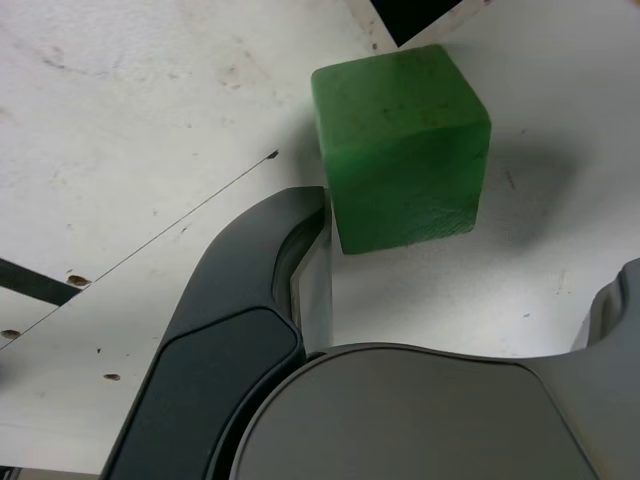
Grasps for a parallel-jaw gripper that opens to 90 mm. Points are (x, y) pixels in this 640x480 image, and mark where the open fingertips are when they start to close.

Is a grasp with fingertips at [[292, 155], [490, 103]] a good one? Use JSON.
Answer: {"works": true}

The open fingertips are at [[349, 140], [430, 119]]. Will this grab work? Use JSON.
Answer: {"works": false, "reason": "too_narrow"}

